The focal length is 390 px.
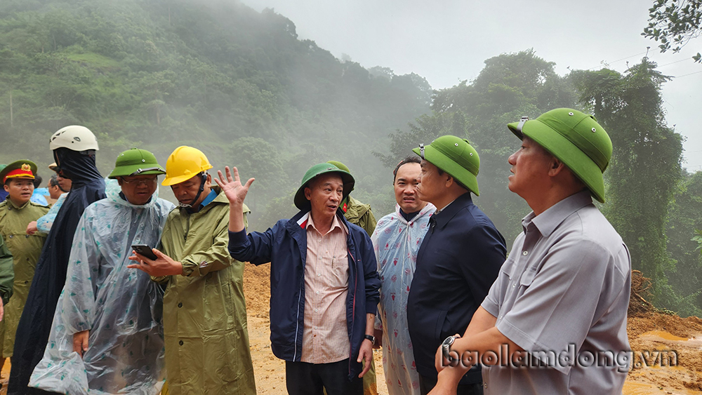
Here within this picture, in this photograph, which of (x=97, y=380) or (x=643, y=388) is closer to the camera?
(x=97, y=380)

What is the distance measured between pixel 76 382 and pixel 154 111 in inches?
1112

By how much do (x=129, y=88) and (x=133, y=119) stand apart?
2710 mm

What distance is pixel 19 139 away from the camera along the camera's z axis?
19.5 metres

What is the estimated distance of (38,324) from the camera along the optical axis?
288cm

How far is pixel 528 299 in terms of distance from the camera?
119cm

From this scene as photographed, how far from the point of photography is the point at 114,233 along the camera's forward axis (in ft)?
9.07

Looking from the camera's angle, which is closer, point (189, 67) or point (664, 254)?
point (664, 254)

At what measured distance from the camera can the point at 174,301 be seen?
2590 millimetres

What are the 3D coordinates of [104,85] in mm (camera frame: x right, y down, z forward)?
(-15906, -7216, 25344)

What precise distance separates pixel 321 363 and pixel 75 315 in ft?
5.43

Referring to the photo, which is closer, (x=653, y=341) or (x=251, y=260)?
(x=251, y=260)

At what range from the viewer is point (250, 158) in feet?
91.5

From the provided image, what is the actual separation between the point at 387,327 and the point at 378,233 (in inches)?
27.7

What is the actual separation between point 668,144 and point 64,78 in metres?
29.6

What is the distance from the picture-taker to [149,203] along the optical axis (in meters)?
2.93

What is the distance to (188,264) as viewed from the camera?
2.39m

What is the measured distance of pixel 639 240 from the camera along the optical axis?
12234 mm

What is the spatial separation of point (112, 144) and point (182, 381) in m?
24.3

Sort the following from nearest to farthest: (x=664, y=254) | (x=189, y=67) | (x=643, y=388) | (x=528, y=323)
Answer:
(x=528, y=323) → (x=643, y=388) → (x=664, y=254) → (x=189, y=67)

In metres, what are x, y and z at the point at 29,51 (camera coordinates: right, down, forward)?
(-19.21, -8.74, 23.45)

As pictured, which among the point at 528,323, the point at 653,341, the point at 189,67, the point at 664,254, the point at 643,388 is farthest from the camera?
the point at 189,67

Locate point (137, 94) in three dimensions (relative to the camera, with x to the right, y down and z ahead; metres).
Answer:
(-14.72, -7.13, 27.09)
